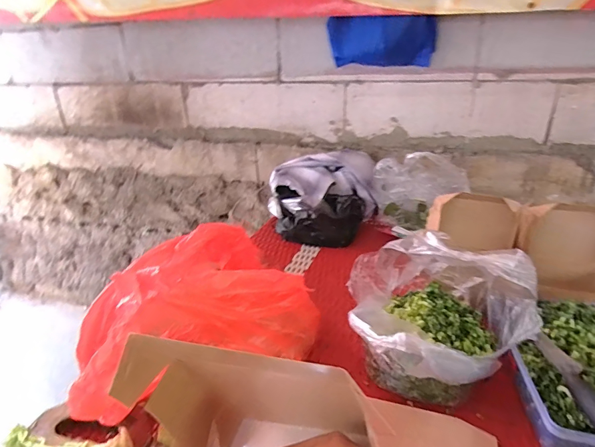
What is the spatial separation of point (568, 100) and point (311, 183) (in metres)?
0.765

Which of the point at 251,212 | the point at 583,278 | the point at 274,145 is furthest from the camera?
the point at 251,212

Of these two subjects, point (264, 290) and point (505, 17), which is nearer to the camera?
point (264, 290)

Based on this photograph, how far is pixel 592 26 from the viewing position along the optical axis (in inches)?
38.11

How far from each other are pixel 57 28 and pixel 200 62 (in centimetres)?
60.8

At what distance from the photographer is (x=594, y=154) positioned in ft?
3.596

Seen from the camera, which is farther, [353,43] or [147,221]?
[147,221]

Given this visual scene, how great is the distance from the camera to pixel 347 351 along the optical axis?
592 millimetres

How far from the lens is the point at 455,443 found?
1.396ft

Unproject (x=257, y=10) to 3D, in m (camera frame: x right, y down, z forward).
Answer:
(-0.118, -0.621, 1.109)

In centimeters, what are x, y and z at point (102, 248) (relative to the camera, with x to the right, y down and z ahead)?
(-90.4, 11.6, 176.4)

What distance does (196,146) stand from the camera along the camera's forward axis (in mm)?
1450

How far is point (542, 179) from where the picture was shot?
1.152 metres

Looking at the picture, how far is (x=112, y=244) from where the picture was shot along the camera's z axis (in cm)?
176.0

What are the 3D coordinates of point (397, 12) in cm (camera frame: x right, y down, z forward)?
(26.7, -56.3, 101.5)

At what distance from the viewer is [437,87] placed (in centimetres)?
116.9

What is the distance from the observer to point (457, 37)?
1092 mm

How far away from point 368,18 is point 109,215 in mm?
1337

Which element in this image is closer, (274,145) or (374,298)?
(374,298)

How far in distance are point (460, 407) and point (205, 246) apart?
42.5 centimetres

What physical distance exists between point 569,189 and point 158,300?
1219 mm

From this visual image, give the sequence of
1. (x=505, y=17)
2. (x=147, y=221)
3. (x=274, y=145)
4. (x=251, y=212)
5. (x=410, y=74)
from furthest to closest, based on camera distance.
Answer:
(x=147, y=221), (x=251, y=212), (x=274, y=145), (x=410, y=74), (x=505, y=17)

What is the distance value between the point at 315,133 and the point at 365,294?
94.5 cm
